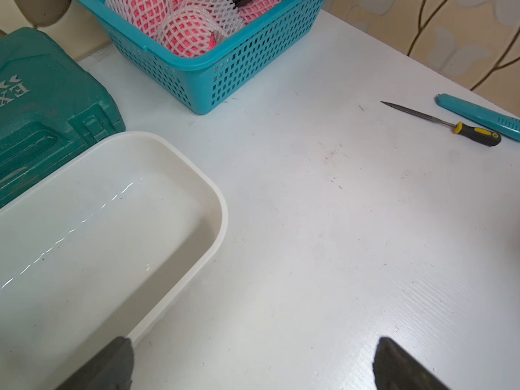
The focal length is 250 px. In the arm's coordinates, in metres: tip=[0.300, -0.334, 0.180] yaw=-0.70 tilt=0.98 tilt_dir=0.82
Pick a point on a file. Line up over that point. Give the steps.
File: pixel (437, 122)
Where the gripper would land: (241, 352)
Error right in the image ≈ 0.296 m
Error up in the image ≈ 0.291 m
Image right, in the arm's axes = (cos(yaw), sin(yaw)) = (cos(-0.70), sin(-0.70)) = (0.765, -0.644)
Image up, in the arm's axes = (-sin(yaw), cos(yaw)) = (0.644, 0.765)
Move = error right * image right + error up * image up = 0.296 * (0.765, -0.644) + 0.291 * (0.644, 0.765) = (0.414, 0.032) m
New position = tip + move = (0.300, -0.334) + (0.414, 0.032) = (0.714, -0.302) m
Distance to move = sqrt(0.414^2 + 0.032^2) = 0.415 m
Lined up before the move (within 0.02 m)? 0.415 >= 0.02, so no
